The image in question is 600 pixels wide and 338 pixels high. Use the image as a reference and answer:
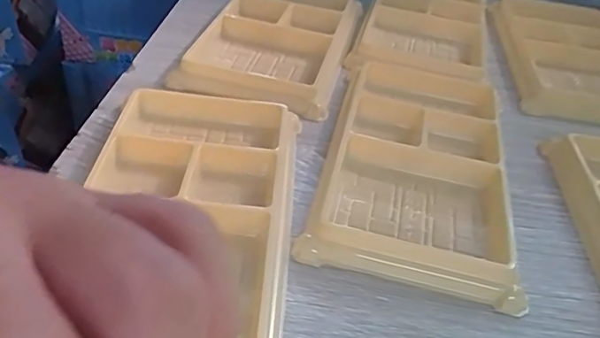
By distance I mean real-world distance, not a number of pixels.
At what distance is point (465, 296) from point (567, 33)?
20.6 centimetres

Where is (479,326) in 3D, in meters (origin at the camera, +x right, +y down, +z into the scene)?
(0.058, 0.051, 0.177)

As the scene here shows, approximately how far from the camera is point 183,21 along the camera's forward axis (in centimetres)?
31.7

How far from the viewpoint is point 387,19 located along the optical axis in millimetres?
329

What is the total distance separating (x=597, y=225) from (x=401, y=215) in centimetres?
7.4

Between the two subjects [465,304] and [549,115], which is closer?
[465,304]

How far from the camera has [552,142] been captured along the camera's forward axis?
25.1 centimetres

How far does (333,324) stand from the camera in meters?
0.173

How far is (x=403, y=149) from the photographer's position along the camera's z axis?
0.229m

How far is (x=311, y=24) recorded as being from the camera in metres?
0.307

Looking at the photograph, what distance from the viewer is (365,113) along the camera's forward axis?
0.845 feet

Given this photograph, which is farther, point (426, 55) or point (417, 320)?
point (426, 55)

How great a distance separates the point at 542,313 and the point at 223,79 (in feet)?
0.550

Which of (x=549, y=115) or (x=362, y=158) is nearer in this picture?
(x=362, y=158)

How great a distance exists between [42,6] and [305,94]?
0.369m

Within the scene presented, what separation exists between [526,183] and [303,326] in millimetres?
124

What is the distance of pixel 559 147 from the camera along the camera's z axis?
24.8 cm

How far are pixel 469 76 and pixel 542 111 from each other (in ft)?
0.130

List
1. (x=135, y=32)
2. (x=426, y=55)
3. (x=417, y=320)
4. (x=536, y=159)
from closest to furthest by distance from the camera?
(x=417, y=320), (x=536, y=159), (x=426, y=55), (x=135, y=32)

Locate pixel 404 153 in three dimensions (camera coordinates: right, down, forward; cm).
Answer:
(4.4, -0.7, 22.9)

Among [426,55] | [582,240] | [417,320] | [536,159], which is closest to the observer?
[417,320]

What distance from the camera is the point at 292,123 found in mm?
246

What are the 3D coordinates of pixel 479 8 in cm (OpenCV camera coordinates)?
(11.2, -10.0, 34.0)
